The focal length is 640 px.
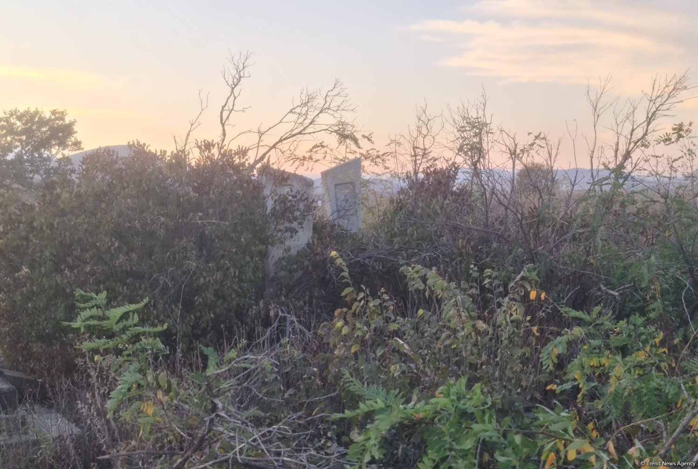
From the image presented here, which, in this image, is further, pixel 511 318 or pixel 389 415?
pixel 511 318

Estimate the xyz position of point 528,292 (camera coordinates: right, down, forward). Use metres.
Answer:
(1.49, 0.48, 5.29)

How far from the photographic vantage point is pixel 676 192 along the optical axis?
5703 millimetres

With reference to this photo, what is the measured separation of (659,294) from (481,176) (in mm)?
2775

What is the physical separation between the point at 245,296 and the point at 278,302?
0.35 meters

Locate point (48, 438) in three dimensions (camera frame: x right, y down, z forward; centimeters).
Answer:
(-199, 135, 423)

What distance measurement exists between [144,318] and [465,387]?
11.9 ft

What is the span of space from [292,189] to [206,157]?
131 centimetres

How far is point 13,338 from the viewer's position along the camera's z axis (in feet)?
20.8

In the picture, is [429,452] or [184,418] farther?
[184,418]

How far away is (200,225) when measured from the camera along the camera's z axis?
6457mm

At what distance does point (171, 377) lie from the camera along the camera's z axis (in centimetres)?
422

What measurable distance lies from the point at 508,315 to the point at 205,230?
3.75m

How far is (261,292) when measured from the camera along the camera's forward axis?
6.96m

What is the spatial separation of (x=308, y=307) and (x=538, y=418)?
3.93 meters

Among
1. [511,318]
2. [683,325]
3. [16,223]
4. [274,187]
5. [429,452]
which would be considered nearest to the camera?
[429,452]

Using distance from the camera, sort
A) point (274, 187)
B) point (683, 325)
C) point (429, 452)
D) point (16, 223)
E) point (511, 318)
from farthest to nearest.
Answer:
1. point (274, 187)
2. point (16, 223)
3. point (683, 325)
4. point (511, 318)
5. point (429, 452)

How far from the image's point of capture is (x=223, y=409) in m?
3.06

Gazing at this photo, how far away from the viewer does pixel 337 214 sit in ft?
30.9

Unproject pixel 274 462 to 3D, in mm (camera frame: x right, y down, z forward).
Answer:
(-355, 1087, 3045)

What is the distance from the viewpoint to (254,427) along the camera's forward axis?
3.31 meters

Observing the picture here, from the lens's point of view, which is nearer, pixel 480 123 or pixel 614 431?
pixel 614 431

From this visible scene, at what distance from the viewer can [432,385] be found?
3432 millimetres
